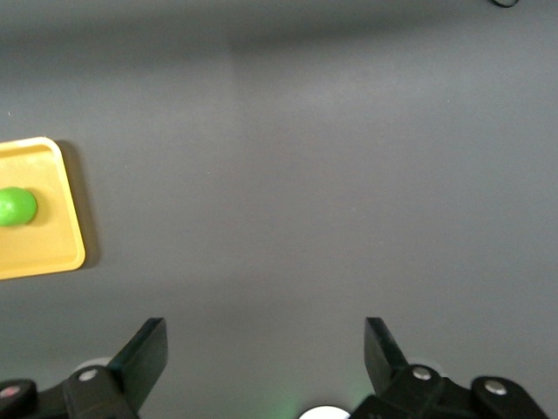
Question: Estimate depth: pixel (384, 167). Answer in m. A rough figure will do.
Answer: 0.65m

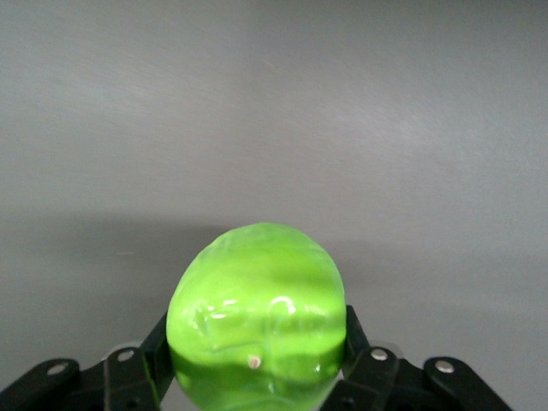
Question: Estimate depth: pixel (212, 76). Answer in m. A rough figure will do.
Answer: 0.23m

